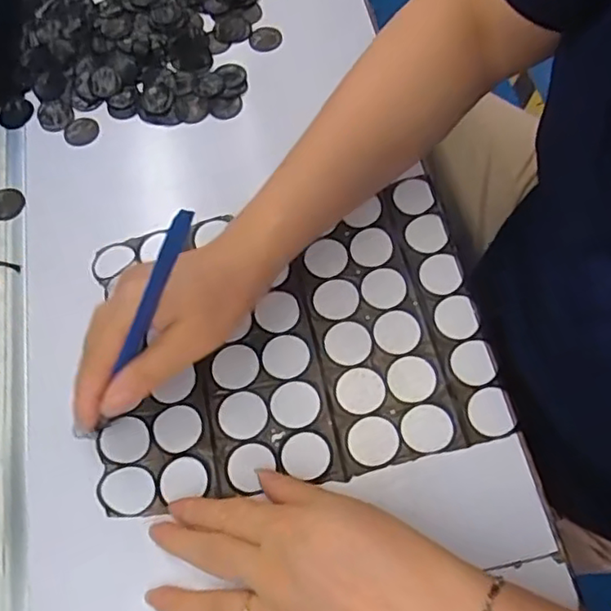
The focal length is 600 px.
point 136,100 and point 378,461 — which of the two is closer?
point 378,461

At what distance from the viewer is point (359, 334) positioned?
39.8 cm

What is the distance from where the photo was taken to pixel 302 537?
29.2cm

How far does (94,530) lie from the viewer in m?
0.355

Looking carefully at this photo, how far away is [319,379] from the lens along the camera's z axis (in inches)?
15.25

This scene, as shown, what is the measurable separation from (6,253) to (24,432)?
0.139 metres

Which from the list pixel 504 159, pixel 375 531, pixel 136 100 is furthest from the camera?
pixel 504 159

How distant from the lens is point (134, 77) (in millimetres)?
497

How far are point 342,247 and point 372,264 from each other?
24mm

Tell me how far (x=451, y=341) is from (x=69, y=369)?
0.827 ft

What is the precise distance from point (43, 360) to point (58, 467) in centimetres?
7.5

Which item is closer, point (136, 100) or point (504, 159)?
point (136, 100)

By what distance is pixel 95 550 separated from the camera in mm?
351

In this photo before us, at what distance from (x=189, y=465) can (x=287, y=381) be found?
3.12 inches

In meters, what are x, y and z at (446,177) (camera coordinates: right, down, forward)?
(0.133, -0.120, 0.568)

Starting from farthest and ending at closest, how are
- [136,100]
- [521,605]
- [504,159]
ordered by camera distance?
1. [504,159]
2. [136,100]
3. [521,605]

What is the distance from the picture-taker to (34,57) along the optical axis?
0.509 metres

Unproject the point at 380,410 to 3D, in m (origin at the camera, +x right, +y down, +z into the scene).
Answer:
(0.047, 0.066, 0.377)

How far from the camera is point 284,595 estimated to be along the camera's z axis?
0.944ft

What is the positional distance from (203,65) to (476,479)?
0.388 meters

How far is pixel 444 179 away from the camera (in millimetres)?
568

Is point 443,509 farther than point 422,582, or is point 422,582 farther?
point 443,509

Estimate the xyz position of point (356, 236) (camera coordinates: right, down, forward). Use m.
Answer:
(0.036, -0.049, 0.429)
